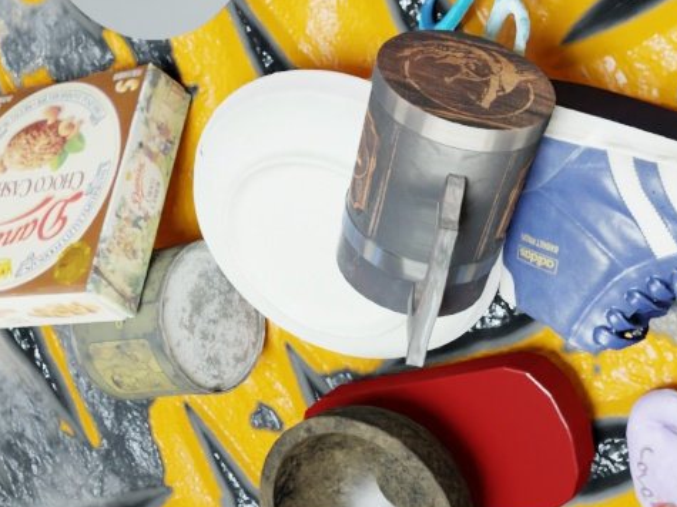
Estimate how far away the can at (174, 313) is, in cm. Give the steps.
Endpoints: (106, 393), (236, 289)
Actual span ≈ 9.8 cm
Span in pixels = √((236 - 106)² + (393 - 289)²) = 166 px
Focal length ≈ 1310 px
Distance = focal length × actual span / span in pixels = 1310 × 9.8 / 166 = 77.3 cm
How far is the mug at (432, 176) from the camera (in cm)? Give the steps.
Endpoints: (523, 55), (409, 363)
Actual span ≈ 14.6 cm
Span in pixels = √((523 - 409)² + (363 - 55)²) = 328 px
Distance = focal length × actual span / span in pixels = 1310 × 14.6 / 328 = 58.3 cm
